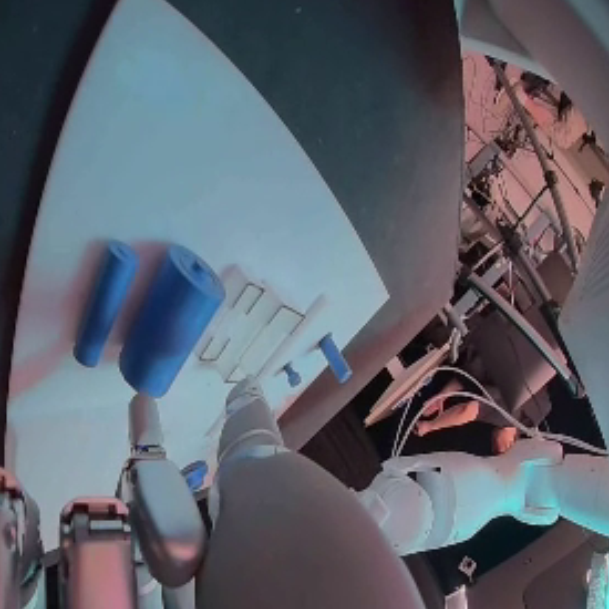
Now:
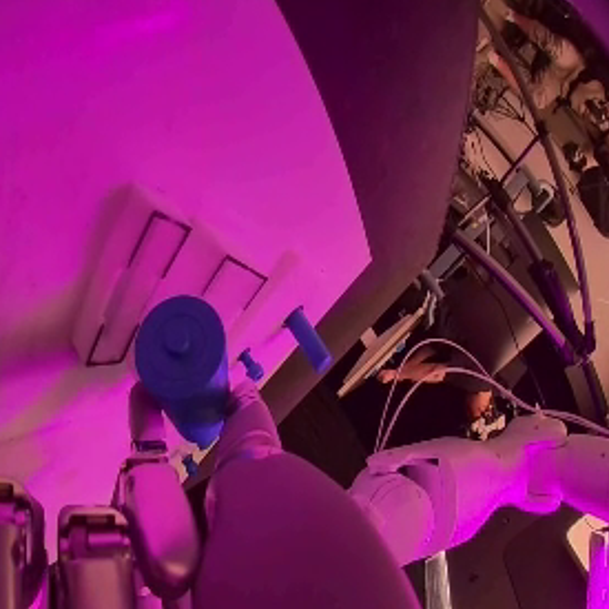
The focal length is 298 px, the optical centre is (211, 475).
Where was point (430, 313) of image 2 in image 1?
[455, 348]
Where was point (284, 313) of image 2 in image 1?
[317, 337]
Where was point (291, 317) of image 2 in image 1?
[322, 341]
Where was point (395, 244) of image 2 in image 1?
[409, 286]
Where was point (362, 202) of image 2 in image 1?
[376, 259]
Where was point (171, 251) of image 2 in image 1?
[257, 295]
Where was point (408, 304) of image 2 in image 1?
[434, 339]
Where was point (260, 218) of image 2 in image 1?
[304, 275]
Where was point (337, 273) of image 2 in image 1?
[358, 309]
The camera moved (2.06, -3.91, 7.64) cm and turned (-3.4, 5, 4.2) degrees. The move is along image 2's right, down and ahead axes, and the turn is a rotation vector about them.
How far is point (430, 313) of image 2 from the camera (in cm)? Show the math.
Same point in image 1: (455, 348)
Lens distortion: too large to triangulate
Estimated depth ≈ 104.2 cm
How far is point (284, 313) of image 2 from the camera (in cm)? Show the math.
Same point in image 1: (317, 337)
Lens distortion: too large to triangulate
Estimated depth ≈ 21.6 cm
